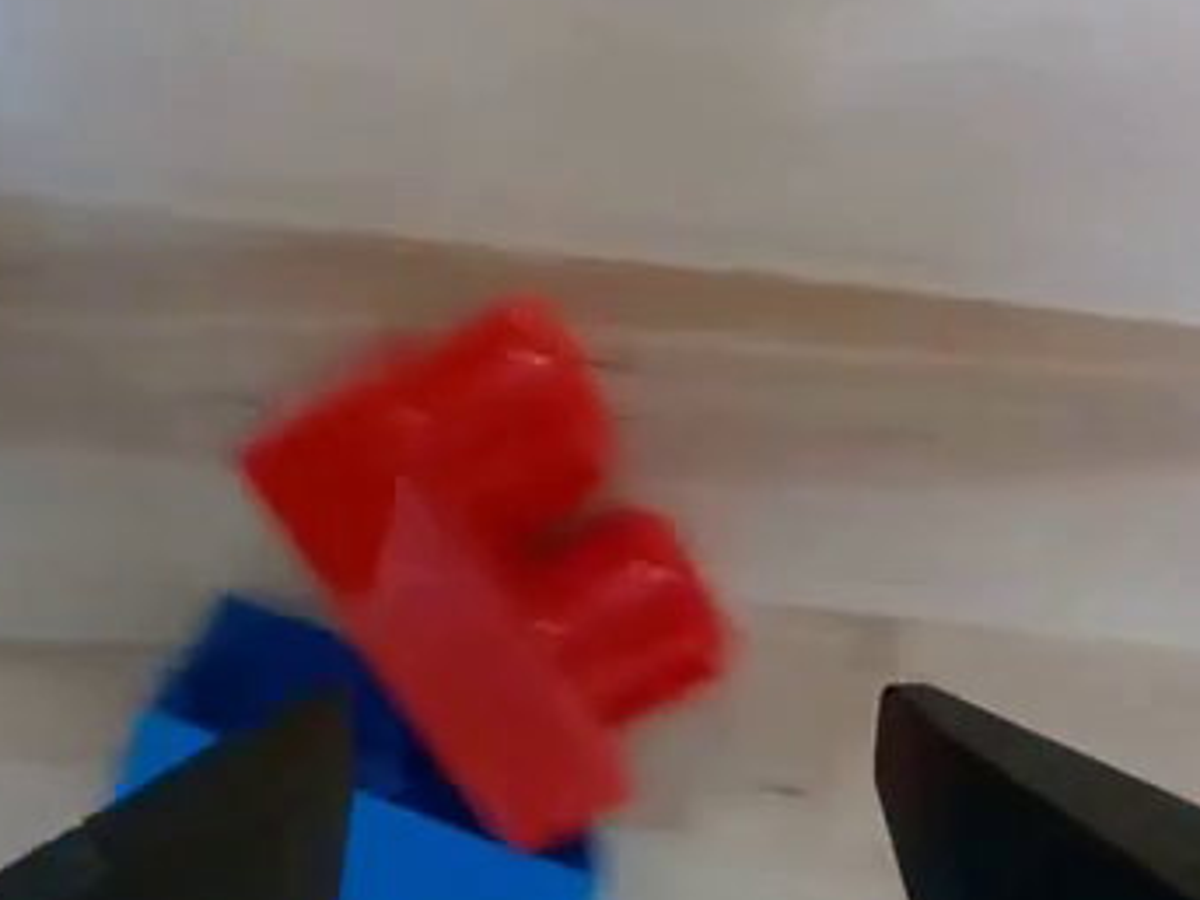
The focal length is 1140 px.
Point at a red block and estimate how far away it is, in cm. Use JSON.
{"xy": [533, 625], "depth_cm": 13.4}
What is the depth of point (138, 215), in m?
0.145
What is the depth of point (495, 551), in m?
0.132
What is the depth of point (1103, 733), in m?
0.167
